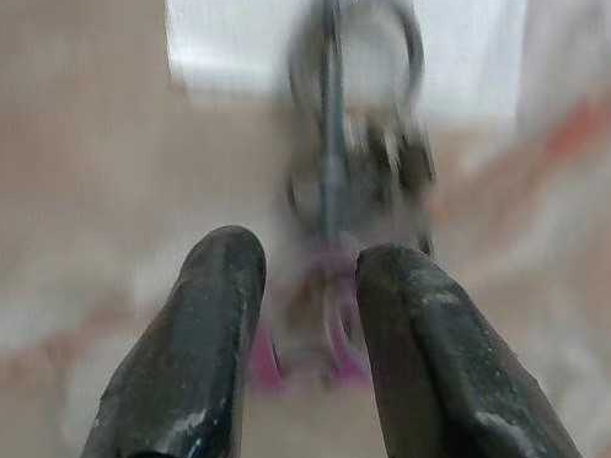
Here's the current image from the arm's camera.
Prompt: Looking at this photo, is pixel (28, 147) farther from the camera than pixel (310, 452)?
1. No
2. Yes
Response: 1. No

Prompt: Which object, pixel (457, 114) or pixel (215, 10), has more distance to the camera?
1. pixel (215, 10)
2. pixel (457, 114)
Response: 2. pixel (457, 114)

Prompt: How far is pixel (546, 17) from me, looking through this camera?
1. 14.2 centimetres
2. 32.0 centimetres
3. 21.3 centimetres
Response: 1. 14.2 centimetres

Prompt: Let me know the depth of pixel (344, 184).
1. 95.4 centimetres
2. 13.4 centimetres
3. 25.8 centimetres
4. 49.6 centimetres
Response: 2. 13.4 centimetres

Prompt: How far is pixel (323, 16) from where the picture was taken?
1. 64.9 centimetres
2. 12.1 centimetres
3. 37.1 centimetres
4. 21.2 centimetres
Response: 2. 12.1 centimetres

